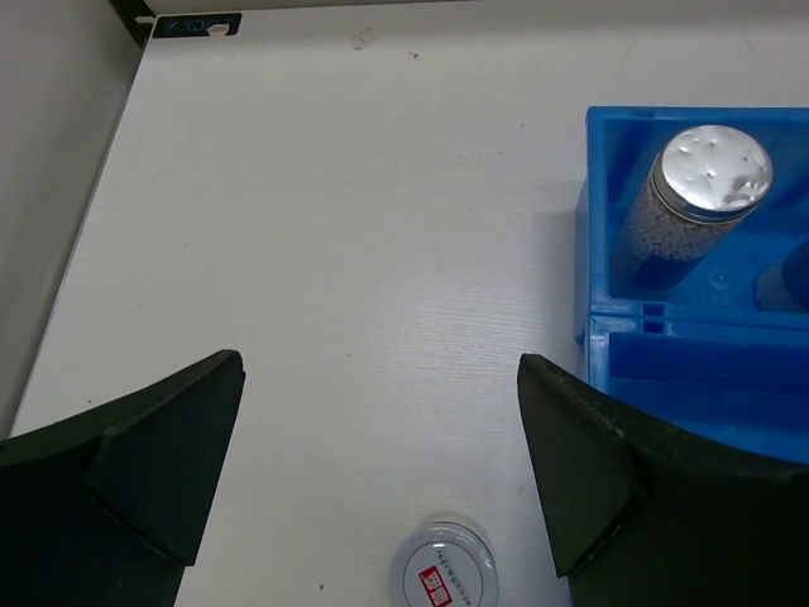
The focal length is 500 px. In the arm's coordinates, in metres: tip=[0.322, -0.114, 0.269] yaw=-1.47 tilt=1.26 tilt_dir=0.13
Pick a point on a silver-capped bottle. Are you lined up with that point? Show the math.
Silver-capped bottle: at (709, 180)
Spot straight below the gripper: (422, 448)
Gap right in the picture ≈ 0.165 m
Gap up in the picture ≈ 0.123 m
Picture right, in the arm's axes = (cos(yaw), sin(yaw)) = (cos(-1.47), sin(-1.47)) = (0.101, -0.995)
Picture up, in the arm's axes = (-sin(yaw), cos(yaw)) = (0.995, 0.101)
Move = gap right × picture right + gap up × picture up = 0.165 × (0.101, -0.995) + 0.123 × (0.995, 0.101) = (0.139, -0.152) m
Goal = tip + move = (0.322, -0.114) + (0.139, -0.152) = (0.461, -0.266) m
Distance to move = √(0.139² + (-0.152)²) = 0.206 m
Lined up (within 0.02 m)? 0.206 ≥ 0.02, so no
